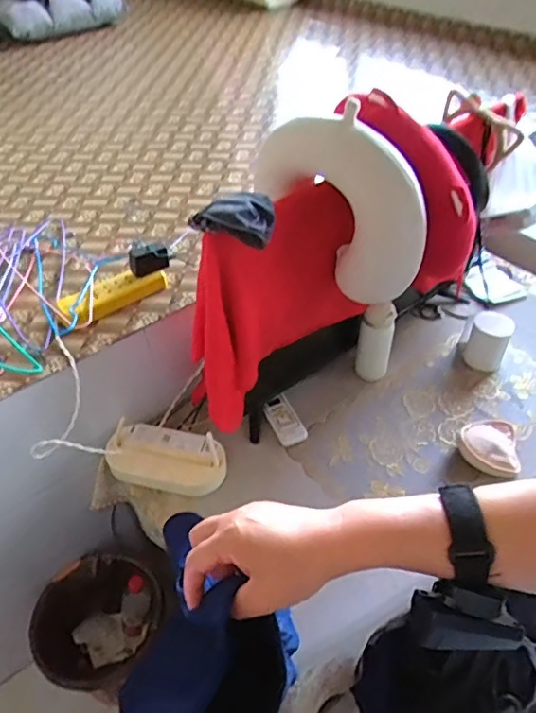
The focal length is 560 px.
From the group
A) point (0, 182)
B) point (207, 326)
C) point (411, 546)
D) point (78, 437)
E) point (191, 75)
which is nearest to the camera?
point (411, 546)

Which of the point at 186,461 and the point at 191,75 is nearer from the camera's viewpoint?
the point at 186,461

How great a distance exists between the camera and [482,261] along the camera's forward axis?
1.385m

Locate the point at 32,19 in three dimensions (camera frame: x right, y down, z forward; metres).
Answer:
(-1.017, -1.459, 2.406)

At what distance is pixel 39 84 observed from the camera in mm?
2052

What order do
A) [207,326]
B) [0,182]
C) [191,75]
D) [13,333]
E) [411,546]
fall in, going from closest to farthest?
[411,546] < [207,326] < [13,333] < [0,182] < [191,75]

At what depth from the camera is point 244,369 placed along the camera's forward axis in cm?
94.5

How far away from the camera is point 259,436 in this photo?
110.5cm

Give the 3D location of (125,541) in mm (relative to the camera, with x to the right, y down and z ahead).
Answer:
(-323, 419, 1260)

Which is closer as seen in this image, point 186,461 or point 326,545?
point 326,545

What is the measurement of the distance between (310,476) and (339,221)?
1.562 ft

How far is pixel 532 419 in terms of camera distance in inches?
42.93

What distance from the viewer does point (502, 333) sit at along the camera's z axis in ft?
3.721

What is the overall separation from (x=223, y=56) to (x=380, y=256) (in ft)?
6.427

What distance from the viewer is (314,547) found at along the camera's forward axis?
14.91 inches

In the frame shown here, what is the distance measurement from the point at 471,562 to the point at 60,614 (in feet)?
3.783

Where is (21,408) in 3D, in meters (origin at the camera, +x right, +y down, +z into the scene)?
(-0.502, 0.107, 1.133)

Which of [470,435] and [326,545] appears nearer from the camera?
[326,545]

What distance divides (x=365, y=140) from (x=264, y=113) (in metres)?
1.077

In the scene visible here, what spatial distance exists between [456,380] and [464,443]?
20.5 centimetres

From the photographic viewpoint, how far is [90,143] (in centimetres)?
162.6

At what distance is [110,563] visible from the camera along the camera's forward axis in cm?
127.4

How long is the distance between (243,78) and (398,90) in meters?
0.743
